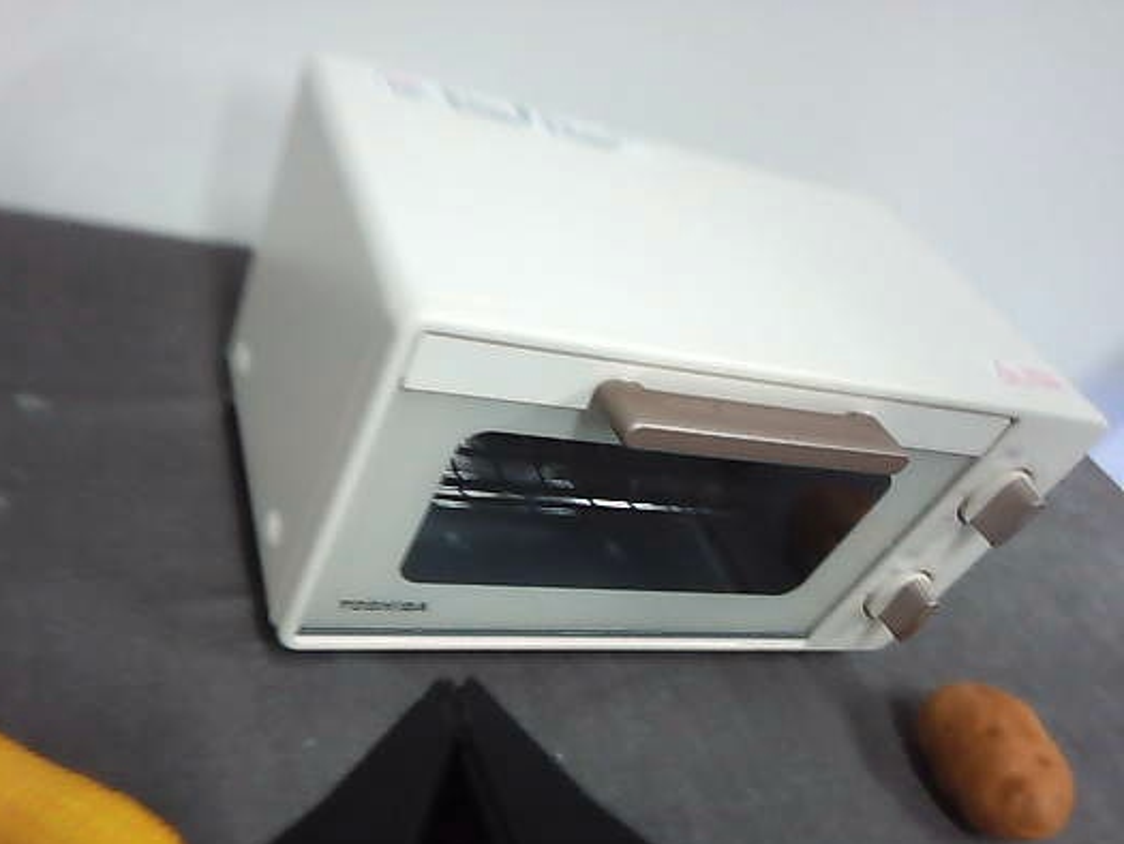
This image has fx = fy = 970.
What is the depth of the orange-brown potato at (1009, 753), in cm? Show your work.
Physical span ≈ 6.2 cm
Edges: (948, 794), (1046, 729)
Span in pixels = √((1046 - 948)² + (794 - 729)²) = 118 px
Distance from the camera = focal length × physical span / span in pixels = 970 × 6.2 / 118 = 51.0 cm
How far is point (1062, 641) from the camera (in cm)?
70.2
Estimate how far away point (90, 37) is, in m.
0.580
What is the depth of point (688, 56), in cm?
71.0
